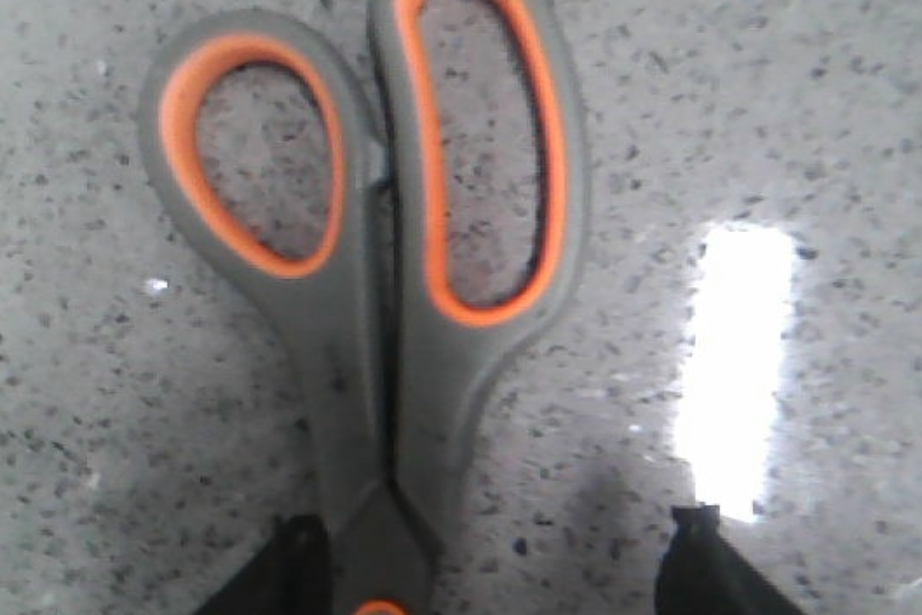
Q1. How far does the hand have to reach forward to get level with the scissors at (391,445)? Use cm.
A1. Around 3.5 cm

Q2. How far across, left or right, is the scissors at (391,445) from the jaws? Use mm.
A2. Left by 18 mm

